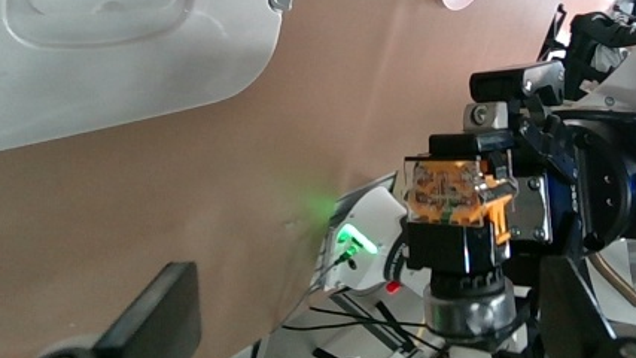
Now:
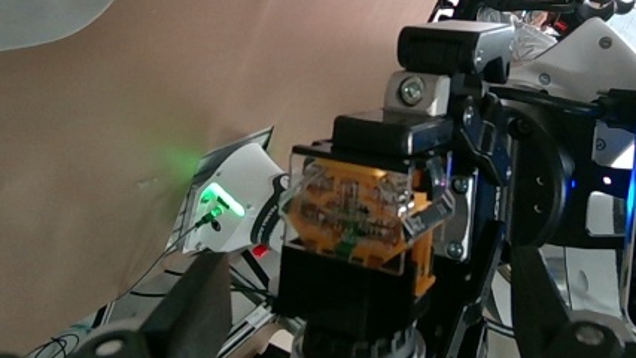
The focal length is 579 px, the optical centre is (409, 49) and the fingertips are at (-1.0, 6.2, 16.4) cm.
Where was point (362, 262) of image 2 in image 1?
[457, 223]
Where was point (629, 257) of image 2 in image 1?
out of view
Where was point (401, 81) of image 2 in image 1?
[472, 109]
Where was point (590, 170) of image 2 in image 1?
out of view
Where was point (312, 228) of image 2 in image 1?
[423, 208]
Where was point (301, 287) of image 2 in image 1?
[422, 246]
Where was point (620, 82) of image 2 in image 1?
out of view
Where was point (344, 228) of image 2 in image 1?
[443, 204]
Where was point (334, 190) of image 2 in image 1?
[433, 180]
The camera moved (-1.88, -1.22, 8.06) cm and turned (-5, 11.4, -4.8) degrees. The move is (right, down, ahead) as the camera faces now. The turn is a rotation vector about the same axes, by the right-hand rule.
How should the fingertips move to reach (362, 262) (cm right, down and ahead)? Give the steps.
Match in image 1: (457, 223)
Lens distortion: small
Without the rotation = (457, 223) rotated by (5, -11.4, 4.8) degrees = (329, 168)
Shift in y = 168 - 262 = -94 px
Pixels from centre = 168 - 49 = 119 px
Depth = (focal length * move down - pixels from centre * move ahead) / shift = (579 * (-1.22) - 119 * 8.06) / (-94) = (-706.38 - 959.14) / (-94) = -1665.52 / (-94) = 17.7 cm
Right of the camera = (x - centre x) * depth / focal length = (362 - 409) * 17.7 / 579 = -1.4 cm
Down from the camera = (y - centre y) * depth / focal length = (262 - 49) * 17.7 / 579 = 6.5 cm
Offset = (right, down, depth) - fingertips = (-1.4, 6.5, 17.7) - (-1.0, 6.2, 16.4) = (-0.4, 0.3, 1.3) cm
Between the fingers? maybe
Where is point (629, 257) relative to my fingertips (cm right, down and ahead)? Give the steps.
Match in image 1: out of view, so can't triangulate
Estimated depth ~ 26.6 cm
Right of the camera = (x - centre x) * depth / focal length = (629 - 409) * 26.6 / 579 = 10.1 cm
Down from the camera = (y - centre y) * depth / focal length = (257 - 49) * 26.6 / 579 = 9.6 cm
Offset = (right, down, depth) - fingertips = (10.1, 9.6, 26.6) - (-1.0, 6.2, 16.4) = (11.1, 3.4, 10.2) cm
Between the fingers? no
